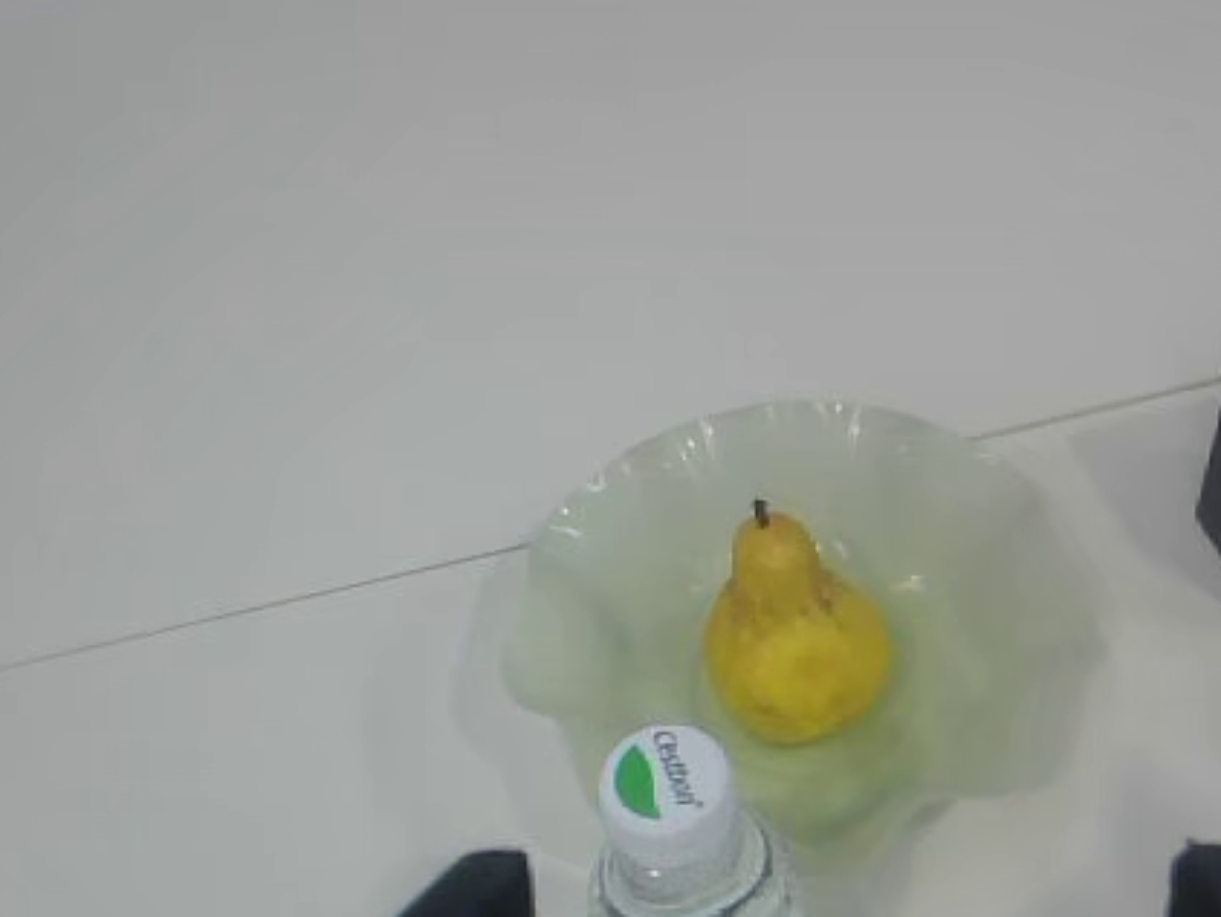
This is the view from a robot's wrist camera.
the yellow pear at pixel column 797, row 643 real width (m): 0.068
